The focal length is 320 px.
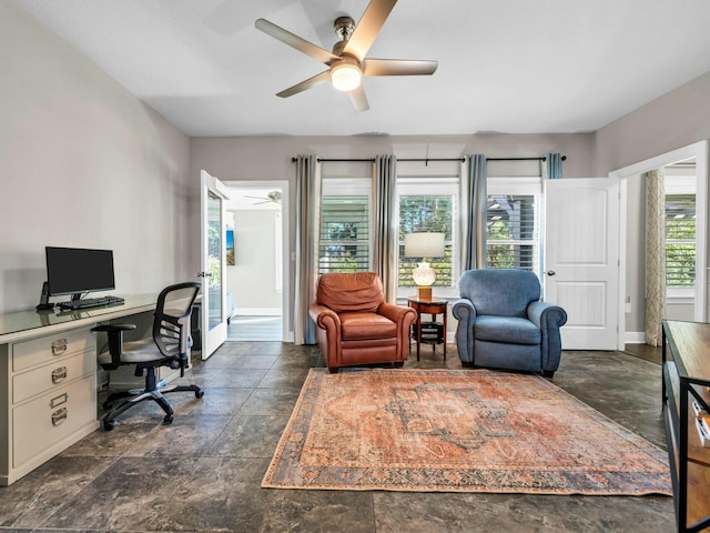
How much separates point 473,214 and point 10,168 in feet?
13.6

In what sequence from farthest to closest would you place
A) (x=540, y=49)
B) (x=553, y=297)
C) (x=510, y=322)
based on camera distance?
(x=553, y=297) → (x=510, y=322) → (x=540, y=49)

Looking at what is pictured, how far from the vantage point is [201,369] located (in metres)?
3.22

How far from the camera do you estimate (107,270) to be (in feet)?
8.34

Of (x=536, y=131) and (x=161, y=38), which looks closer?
(x=161, y=38)

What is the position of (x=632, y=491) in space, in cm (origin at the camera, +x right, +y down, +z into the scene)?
(128, 104, 150)

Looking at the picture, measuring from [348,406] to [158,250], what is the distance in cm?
270

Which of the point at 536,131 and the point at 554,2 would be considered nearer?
the point at 554,2

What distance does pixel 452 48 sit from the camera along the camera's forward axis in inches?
97.4

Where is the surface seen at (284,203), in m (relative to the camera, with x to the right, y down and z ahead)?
(-0.91, -0.81, 4.21)

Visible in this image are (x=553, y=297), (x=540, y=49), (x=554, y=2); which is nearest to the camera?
(x=554, y=2)

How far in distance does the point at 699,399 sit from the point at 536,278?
114 inches

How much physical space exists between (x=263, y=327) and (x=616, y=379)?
4.52 m

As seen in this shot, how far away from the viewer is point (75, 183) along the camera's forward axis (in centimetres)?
250

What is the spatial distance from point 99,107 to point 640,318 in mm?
6265

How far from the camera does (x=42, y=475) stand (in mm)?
1626

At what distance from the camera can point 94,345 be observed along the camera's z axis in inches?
80.9

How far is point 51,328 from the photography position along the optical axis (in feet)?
5.44

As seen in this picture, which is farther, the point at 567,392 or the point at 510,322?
the point at 510,322

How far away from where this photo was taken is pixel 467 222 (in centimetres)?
404

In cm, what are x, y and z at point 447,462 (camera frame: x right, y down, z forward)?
(49, 103, 170)

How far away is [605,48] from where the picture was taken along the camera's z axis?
8.05ft

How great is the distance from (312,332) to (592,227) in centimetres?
361
